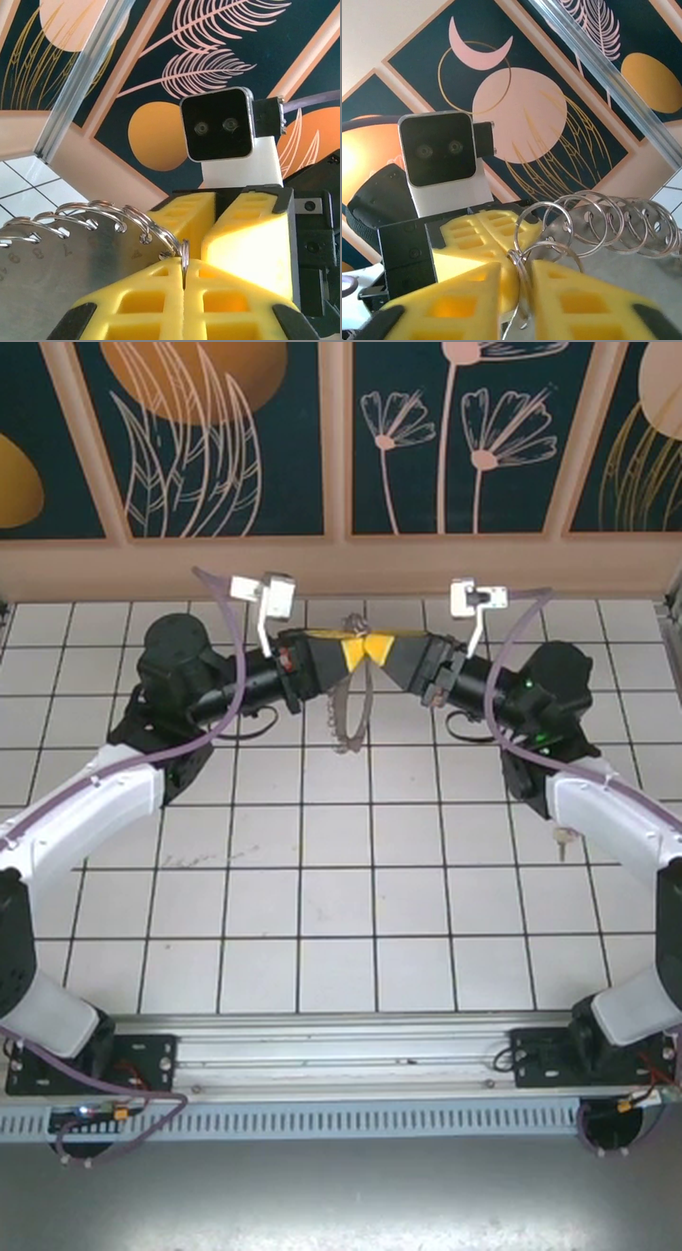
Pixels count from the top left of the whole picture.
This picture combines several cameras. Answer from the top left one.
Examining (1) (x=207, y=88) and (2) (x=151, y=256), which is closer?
(2) (x=151, y=256)

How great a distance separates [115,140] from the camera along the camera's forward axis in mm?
755

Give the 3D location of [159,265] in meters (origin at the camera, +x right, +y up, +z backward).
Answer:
(-0.003, -0.029, -0.084)

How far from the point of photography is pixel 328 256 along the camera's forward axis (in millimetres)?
147

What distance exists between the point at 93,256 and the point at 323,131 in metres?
0.634

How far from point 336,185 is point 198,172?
0.502m

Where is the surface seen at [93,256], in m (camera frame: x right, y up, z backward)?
(-0.026, -0.030, -0.097)

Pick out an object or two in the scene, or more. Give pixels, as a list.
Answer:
- keyring (185,262)

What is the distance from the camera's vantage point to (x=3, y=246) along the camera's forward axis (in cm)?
9.9

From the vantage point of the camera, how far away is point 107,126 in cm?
75.3

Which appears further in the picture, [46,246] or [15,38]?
[15,38]

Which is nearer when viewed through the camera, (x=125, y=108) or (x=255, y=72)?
(x=255, y=72)

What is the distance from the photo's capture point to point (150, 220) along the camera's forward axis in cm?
9.6

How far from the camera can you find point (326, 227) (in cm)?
15.5

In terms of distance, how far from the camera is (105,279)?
9.9 cm

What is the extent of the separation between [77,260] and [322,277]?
0.126m

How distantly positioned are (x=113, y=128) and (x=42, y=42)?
25.5 centimetres

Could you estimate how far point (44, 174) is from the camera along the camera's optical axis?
69.7cm
